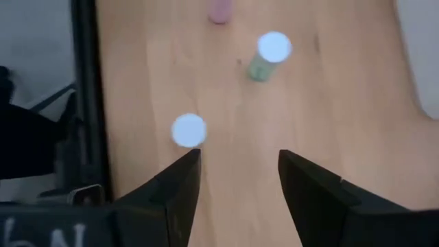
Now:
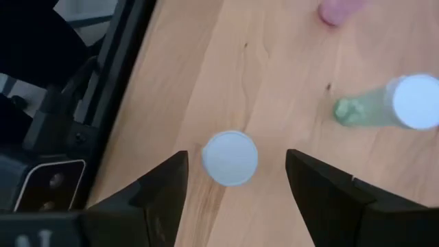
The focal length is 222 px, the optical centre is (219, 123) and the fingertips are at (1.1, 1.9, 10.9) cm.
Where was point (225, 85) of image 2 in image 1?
[171, 91]
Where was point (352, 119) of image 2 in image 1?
[262, 75]
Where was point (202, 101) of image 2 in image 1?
[162, 109]
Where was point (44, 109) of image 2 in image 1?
[60, 158]
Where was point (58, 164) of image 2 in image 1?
[85, 189]
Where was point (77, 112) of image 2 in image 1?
[80, 157]
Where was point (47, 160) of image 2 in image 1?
[76, 187]
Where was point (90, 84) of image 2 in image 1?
[80, 134]
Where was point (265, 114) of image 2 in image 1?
[206, 98]
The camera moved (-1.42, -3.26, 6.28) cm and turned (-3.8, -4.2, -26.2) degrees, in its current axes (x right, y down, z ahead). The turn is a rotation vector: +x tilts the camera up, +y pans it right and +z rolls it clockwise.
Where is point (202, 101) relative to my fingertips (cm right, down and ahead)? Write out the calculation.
Match in image 1: (162, 109)
Lens distortion: small
Corrected for the turn = (162, 109) rotated by (3.8, 4.2, 26.2) degrees = (193, 75)
Disparity in y = 75 − 101 = -26 px
Pixels from centre = 75 − 123 = -48 px
Depth = (focal length × move down − pixels from centre × move ahead) / disparity = (222 × (-3.26) − (-48) × 6.28) / (-26) = (-723.72 − (-301.44)) / (-26) = -422.28 / (-26) = 16.2 cm
Right of the camera = (x − centre x) × depth / focal length = (202 − 219) × 16.2 / 222 = -1.2 cm
Down from the camera = (y − centre y) × depth / focal length = (101 − 123) × 16.2 / 222 = -1.6 cm
From the fingertips = (right, down, depth) − fingertips = (-1.2, -1.6, 16.2) − (1.1, 1.9, 10.9) = (-2.3, -3.5, 5.3) cm
Between the fingers? no
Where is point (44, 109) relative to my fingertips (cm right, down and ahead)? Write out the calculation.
Match in image 1: (60, 158)
Lens distortion: small
Corrected for the turn = (60, 158) rotated by (3.8, 4.2, 26.2) degrees = (87, 76)
Disparity in x = 87 − 44 = 43 px
Pixels from centre = 87 − 219 = -132 px
Depth = (focal length × move right − pixels from centre × move ahead) / disparity = (222 × (-1.42) − (-132) × 6.28) / 43 = (-315.24 − (-828.96)) / 43 = 513.72 / 43 = 11.9 cm
Right of the camera = (x − centre x) × depth / focal length = (44 − 219) × 11.9 / 222 = -9.4 cm
Down from the camera = (y − centre y) × depth / focal length = (109 − 123) × 11.9 / 222 = -0.8 cm
From the fingertips = (right, down, depth) − fingertips = (-9.4, -0.8, 11.9) − (1.1, 1.9, 10.9) = (-10.5, -2.7, 1.0) cm
Between the fingers? no
